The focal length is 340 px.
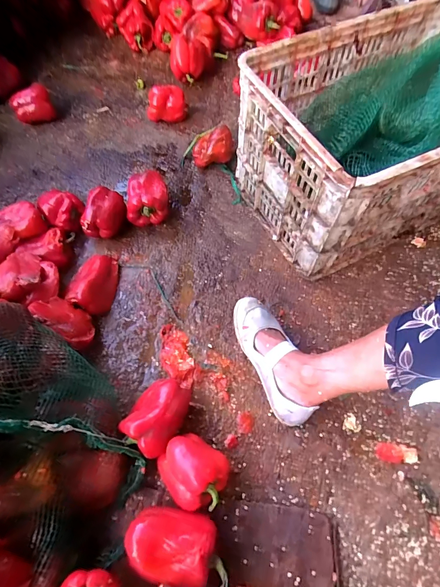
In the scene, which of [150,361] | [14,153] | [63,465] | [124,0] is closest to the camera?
[63,465]

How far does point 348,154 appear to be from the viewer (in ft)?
2.36

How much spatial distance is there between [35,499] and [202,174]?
0.73m

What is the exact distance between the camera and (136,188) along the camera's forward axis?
71.6cm

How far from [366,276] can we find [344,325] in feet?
0.44

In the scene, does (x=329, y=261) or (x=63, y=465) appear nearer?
(x=63, y=465)

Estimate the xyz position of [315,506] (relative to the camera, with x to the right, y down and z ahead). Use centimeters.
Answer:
(15.0, 33.5, 53.1)

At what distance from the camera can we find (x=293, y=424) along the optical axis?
1.866 feet

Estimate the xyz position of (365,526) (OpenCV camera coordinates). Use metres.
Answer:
(0.224, 0.360, 0.521)

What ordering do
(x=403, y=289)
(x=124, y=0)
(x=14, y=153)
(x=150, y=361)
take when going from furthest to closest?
1. (x=124, y=0)
2. (x=14, y=153)
3. (x=403, y=289)
4. (x=150, y=361)

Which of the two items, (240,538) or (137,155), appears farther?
(137,155)

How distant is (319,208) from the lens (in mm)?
564

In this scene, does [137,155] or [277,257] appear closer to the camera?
[277,257]

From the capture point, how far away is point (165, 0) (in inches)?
38.17

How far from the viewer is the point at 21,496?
431 millimetres

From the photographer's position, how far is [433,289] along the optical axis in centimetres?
71.2

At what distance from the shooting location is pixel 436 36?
27.39 inches

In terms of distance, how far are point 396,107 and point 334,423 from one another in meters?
0.63

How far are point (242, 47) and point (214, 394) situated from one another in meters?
1.02

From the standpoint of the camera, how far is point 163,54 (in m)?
1.01

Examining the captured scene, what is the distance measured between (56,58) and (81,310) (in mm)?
866

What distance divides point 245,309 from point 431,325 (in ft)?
0.99

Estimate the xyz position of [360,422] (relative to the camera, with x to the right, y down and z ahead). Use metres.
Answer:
(0.247, 0.225, 0.592)
